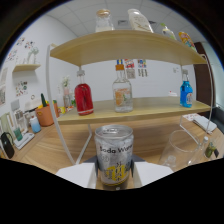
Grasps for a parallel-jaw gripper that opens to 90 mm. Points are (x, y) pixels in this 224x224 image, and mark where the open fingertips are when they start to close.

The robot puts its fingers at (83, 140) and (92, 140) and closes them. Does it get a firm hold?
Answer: Yes

